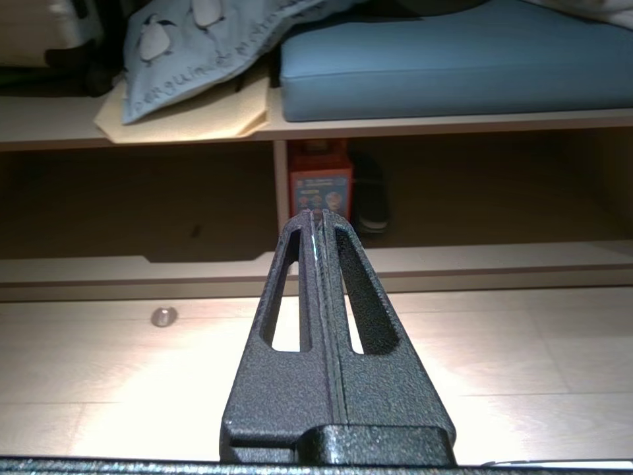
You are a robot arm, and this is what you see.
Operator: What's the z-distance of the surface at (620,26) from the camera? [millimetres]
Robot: Somewhere near 754 millimetres.
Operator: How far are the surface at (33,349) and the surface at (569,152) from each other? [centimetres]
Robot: Around 144.6 centimetres.
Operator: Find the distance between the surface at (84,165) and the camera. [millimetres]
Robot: Roughly 1224 millimetres from the viewpoint.
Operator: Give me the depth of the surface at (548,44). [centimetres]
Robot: That's 72.9 centimetres.
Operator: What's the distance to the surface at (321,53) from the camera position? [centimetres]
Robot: It's 71.1 centimetres away.
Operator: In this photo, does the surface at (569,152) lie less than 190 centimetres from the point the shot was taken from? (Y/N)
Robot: Y
